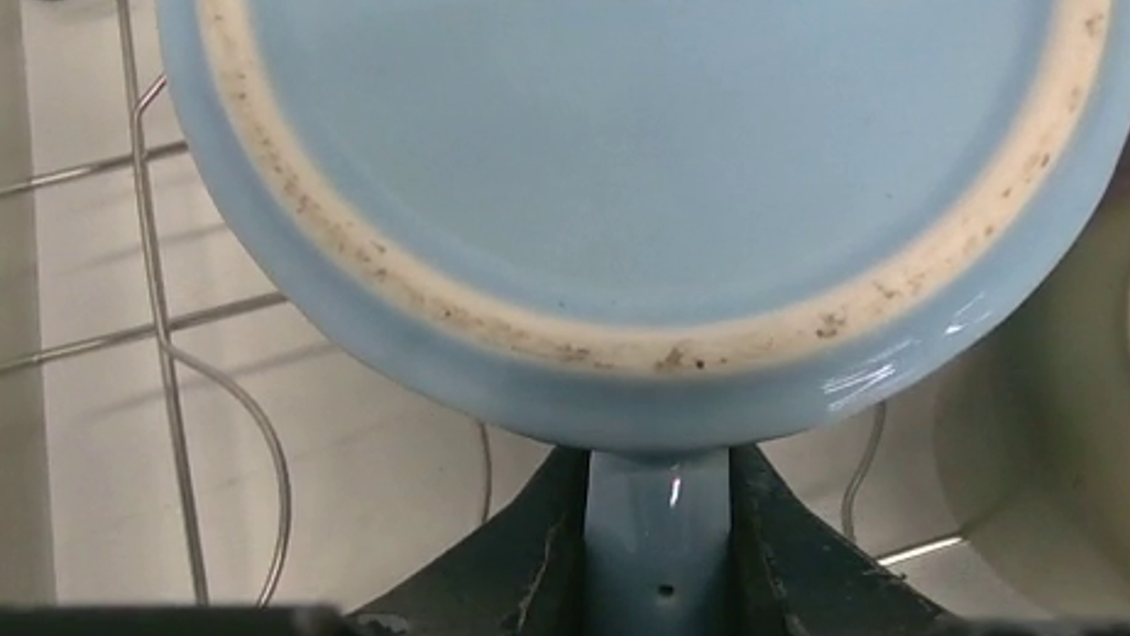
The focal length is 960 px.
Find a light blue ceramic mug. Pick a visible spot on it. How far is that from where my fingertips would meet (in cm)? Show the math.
Where the fingertips would meet: at (669, 446), depth ≈ 14.9 cm
Light blue ceramic mug: at (654, 86), depth ≈ 9.1 cm
Ahead = object depth - fingertip depth = 9.1 - 14.9 = -5.8 cm
Right of the fingertips ≈ -0.1 cm
Down from the fingertips ≈ -4.1 cm
Straight-line distance = √(ahead² + right² + down²) = √((-5.8)² + (-0.1)² + (-4.1)²) = 7.1 cm
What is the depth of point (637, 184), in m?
0.088
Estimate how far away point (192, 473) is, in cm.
21.9
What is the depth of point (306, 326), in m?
0.232
